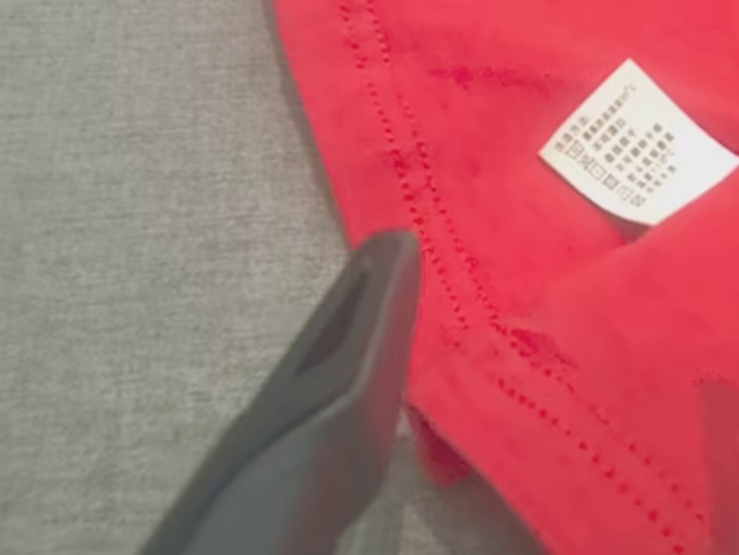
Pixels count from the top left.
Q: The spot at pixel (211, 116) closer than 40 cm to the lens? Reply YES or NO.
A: YES
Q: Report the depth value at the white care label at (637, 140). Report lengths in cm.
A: 15.6 cm
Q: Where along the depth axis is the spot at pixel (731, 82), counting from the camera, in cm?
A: 16.3 cm
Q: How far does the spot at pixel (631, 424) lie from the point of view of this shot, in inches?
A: 4.7 in
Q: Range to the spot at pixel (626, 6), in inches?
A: 6.8 in
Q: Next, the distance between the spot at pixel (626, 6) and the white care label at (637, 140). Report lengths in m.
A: 0.035 m
